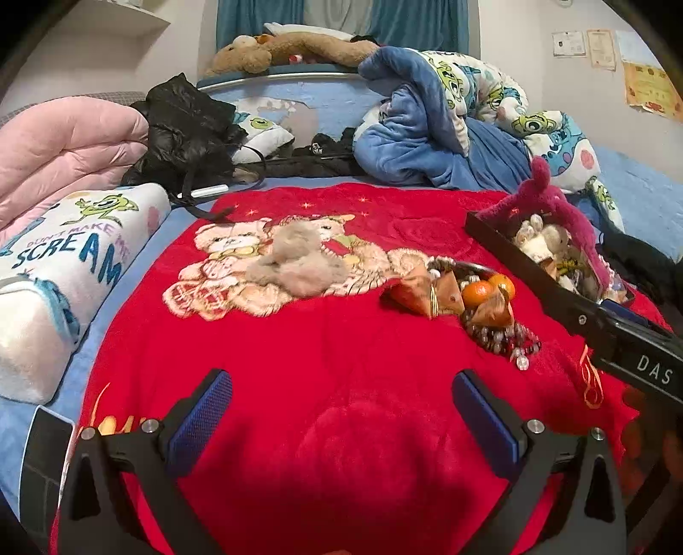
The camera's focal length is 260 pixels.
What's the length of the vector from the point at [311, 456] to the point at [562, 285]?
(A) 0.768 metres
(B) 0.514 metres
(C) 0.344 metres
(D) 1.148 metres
C
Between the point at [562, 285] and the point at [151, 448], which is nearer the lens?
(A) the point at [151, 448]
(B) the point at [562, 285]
A
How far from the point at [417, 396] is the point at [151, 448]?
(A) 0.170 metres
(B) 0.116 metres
A
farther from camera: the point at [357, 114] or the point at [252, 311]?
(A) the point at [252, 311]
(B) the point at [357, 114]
B
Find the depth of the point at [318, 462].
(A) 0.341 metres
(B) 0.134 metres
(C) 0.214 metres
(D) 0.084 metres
B
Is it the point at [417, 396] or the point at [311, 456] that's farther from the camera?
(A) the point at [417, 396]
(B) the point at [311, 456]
A
